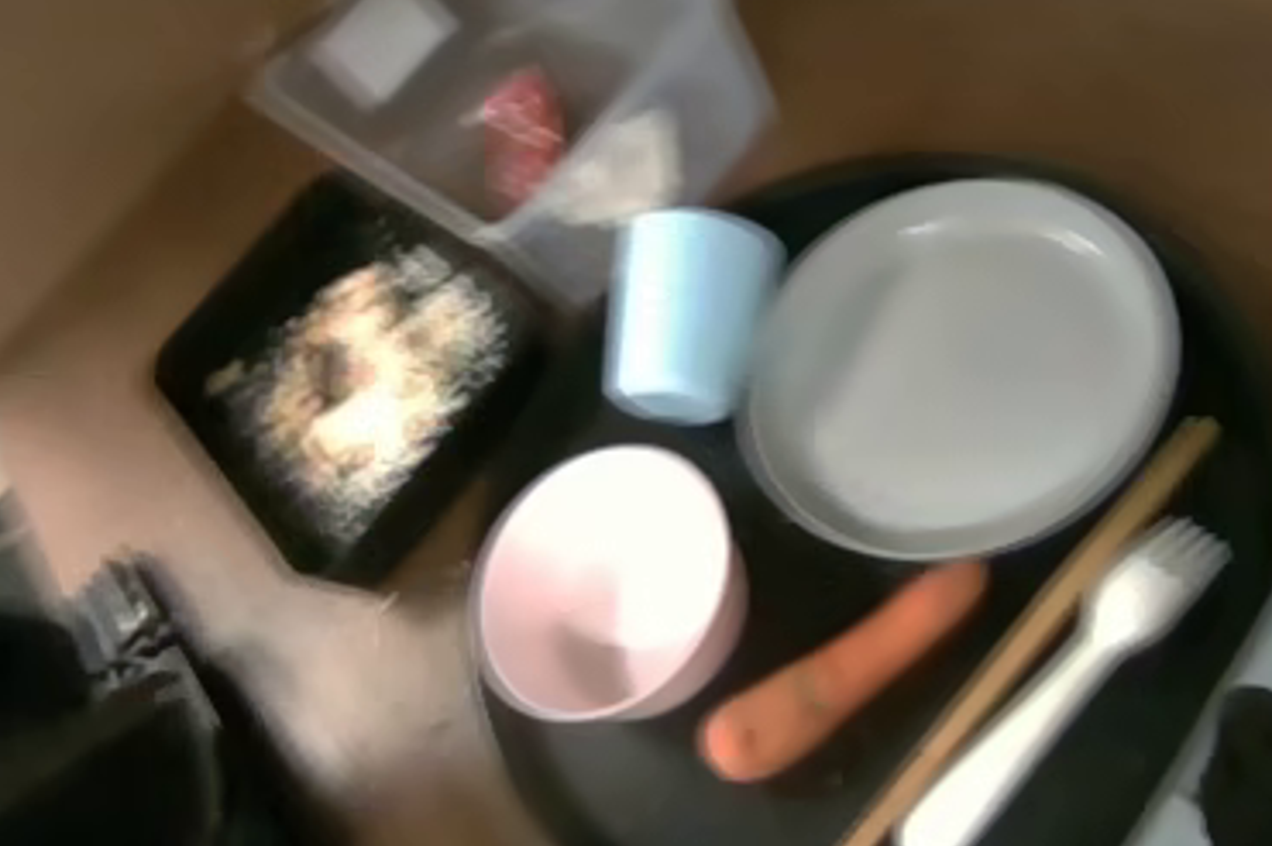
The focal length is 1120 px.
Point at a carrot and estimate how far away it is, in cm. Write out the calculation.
Position in the image: (761, 730)
Endpoints: (709, 766), (985, 585)
Size in the image = √((985 - 709)² + (766 - 585)²) = 330 px
Real size ≈ 12.7 cm
Depth = focal length × real size / size in the image = 1120 × 12.7 / 330 = 43.1 cm
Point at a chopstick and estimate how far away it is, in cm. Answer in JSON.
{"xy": [1191, 445], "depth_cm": 43.0}
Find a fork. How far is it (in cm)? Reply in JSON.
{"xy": [1160, 576], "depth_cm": 40.4}
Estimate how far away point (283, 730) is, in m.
0.572
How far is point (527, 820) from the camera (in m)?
0.484
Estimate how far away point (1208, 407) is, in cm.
43.5
